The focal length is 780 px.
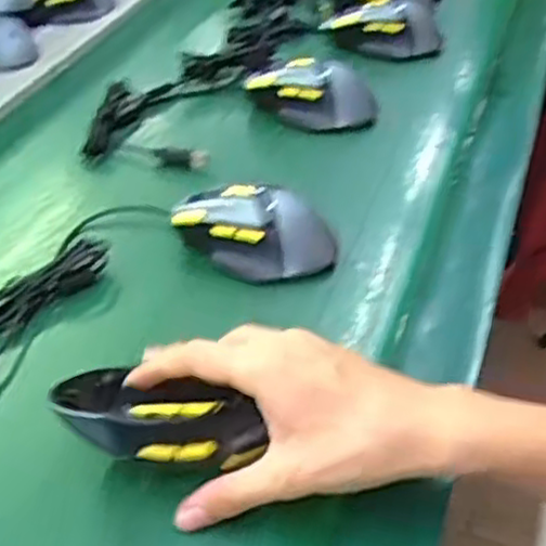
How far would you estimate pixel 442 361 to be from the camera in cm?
46.8

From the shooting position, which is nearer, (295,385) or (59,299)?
(295,385)

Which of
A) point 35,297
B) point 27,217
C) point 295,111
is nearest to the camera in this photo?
point 35,297

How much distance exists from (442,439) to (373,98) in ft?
1.414

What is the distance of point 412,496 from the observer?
1.202ft

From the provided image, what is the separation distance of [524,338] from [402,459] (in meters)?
1.256

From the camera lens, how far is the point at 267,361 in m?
0.372

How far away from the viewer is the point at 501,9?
1208mm

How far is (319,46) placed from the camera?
796mm

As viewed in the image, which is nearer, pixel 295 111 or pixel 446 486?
pixel 446 486

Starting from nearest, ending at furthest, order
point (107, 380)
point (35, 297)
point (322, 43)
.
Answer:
point (107, 380) < point (35, 297) < point (322, 43)

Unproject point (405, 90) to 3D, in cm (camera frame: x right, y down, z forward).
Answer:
(12.7, -17.4, 76.3)

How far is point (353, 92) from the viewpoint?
0.690 meters

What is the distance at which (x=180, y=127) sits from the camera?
709 millimetres

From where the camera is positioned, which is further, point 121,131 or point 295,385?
point 121,131

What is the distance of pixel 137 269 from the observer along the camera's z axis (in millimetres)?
540

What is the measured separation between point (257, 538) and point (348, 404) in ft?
0.270

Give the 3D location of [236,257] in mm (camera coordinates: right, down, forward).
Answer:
(-25, -10, 530)

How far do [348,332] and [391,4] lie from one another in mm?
446

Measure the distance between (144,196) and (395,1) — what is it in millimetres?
358

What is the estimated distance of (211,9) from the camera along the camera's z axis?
94.1cm

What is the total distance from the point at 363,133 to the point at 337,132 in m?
0.023

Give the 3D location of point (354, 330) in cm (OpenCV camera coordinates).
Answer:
(5.1, 3.7, 49.0)
